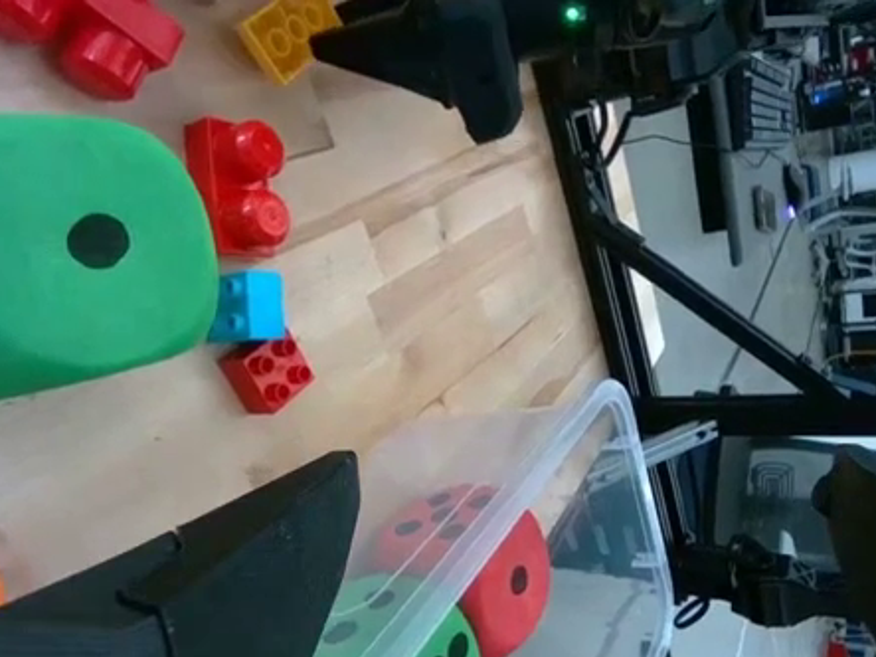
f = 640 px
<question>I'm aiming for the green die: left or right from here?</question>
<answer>left</answer>
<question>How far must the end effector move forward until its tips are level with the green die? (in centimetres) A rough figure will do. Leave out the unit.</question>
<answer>8</answer>
